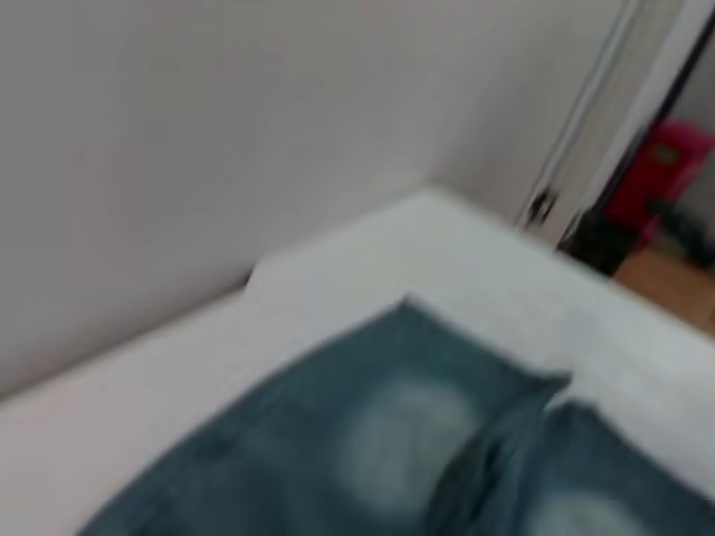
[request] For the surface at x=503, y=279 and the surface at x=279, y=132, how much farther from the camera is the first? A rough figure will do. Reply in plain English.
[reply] Around 22 cm deeper.
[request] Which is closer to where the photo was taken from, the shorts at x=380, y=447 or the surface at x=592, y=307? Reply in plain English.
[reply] Closer: the shorts at x=380, y=447
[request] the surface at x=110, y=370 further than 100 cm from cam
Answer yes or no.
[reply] No
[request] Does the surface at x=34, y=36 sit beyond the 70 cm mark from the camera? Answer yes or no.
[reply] No
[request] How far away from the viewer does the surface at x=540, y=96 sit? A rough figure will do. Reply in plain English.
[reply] The surface at x=540, y=96 sits about 111 cm away.
